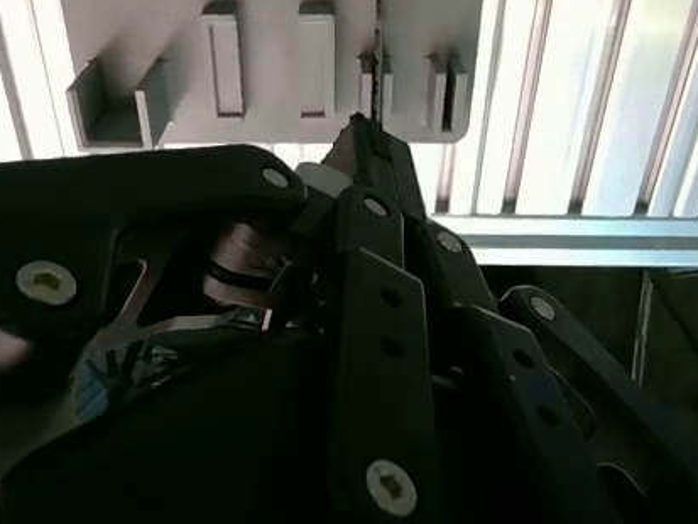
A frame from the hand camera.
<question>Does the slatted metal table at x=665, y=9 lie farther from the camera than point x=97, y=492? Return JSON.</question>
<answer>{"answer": true}</answer>
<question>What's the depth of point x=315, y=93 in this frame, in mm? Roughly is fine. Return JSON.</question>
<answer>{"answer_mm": 337}</answer>
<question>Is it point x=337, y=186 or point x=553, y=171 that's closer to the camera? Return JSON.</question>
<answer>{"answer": "point x=337, y=186"}</answer>
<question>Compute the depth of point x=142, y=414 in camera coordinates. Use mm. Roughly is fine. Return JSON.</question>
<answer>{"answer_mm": 71}</answer>
